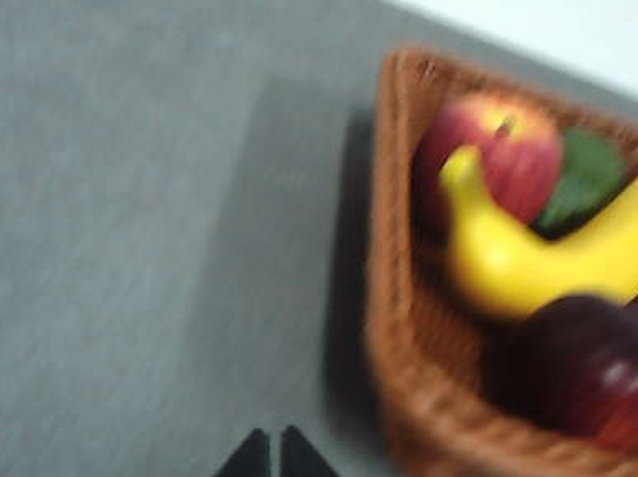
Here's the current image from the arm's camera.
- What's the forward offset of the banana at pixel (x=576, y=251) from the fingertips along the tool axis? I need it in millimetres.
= 214
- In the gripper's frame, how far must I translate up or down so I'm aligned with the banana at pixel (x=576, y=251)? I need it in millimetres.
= down: 38
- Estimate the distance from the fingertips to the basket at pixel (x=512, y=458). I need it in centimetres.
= 12.3
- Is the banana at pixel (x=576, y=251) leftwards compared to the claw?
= No.
